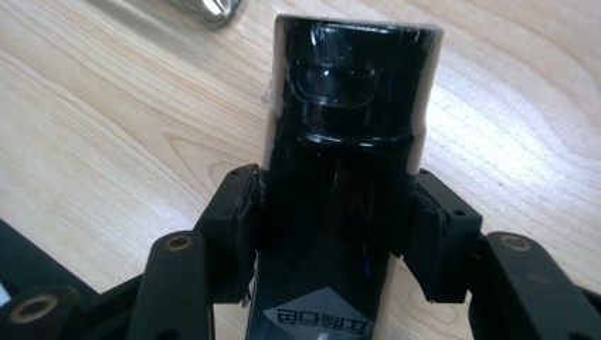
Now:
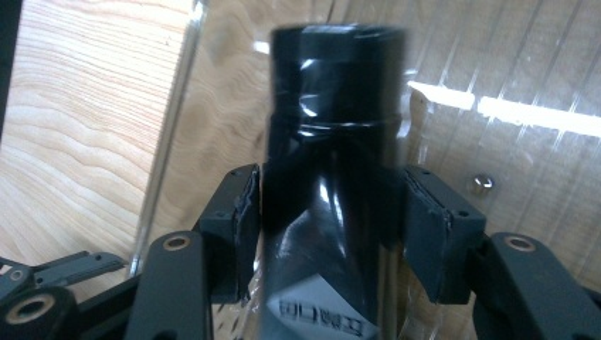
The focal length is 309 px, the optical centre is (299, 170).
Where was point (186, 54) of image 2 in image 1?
out of view
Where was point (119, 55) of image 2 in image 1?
out of view
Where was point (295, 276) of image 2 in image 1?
moved
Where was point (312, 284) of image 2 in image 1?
moved
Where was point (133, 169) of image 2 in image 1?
out of view
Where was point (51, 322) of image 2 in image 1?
on the gripper
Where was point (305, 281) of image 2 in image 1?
moved
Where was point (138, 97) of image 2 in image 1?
out of view
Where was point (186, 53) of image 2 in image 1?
out of view
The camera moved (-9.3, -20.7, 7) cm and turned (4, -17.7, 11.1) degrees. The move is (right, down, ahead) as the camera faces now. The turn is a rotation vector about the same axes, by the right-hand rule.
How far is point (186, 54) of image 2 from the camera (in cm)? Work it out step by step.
Match in image 1: out of view, so can't triangulate
Estimated depth: about 17.4 cm
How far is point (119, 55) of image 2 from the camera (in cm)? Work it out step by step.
Match in image 1: out of view, so can't triangulate
Estimated depth: about 20.0 cm
